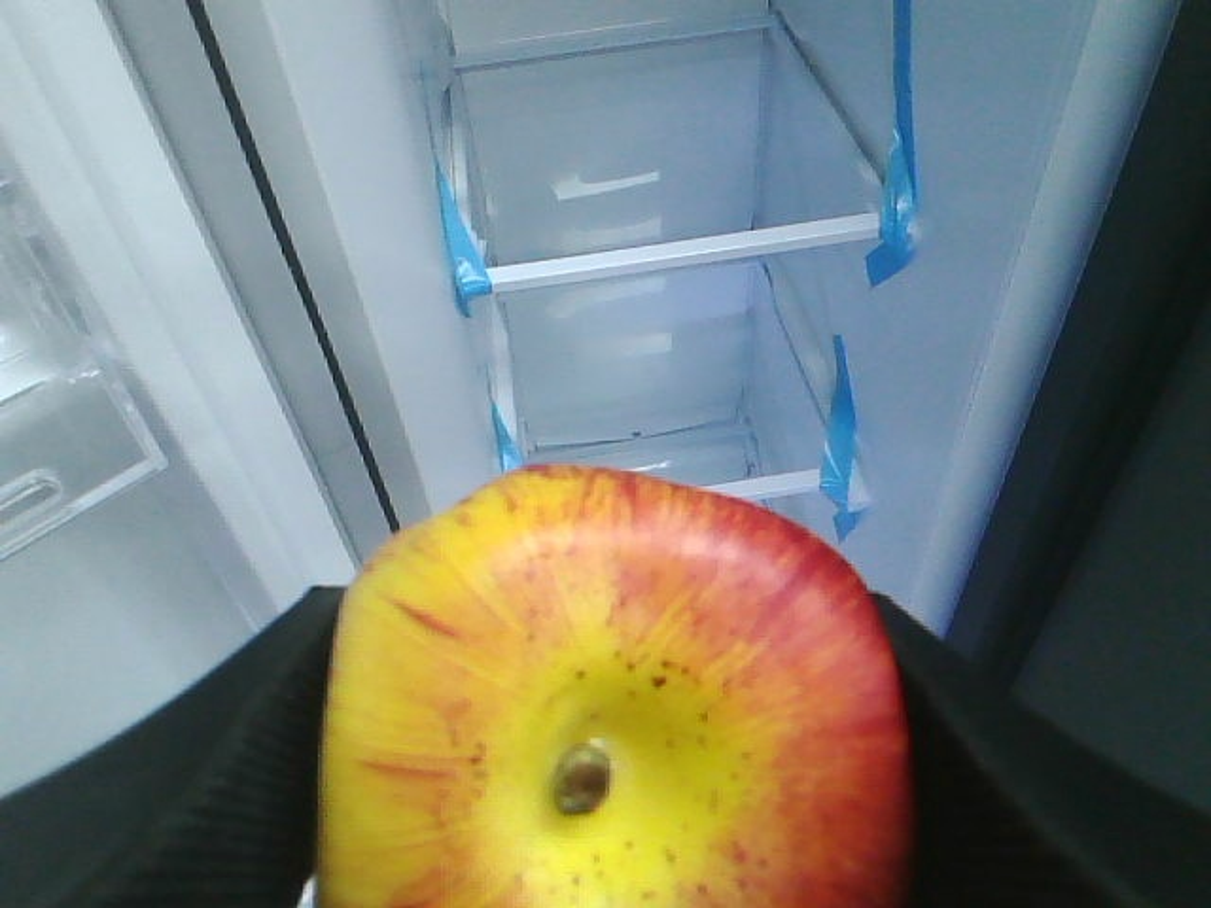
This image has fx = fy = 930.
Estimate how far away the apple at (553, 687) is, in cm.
9.2
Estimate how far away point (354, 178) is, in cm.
40.2
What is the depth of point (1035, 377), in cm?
53.1
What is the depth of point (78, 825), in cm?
6.7
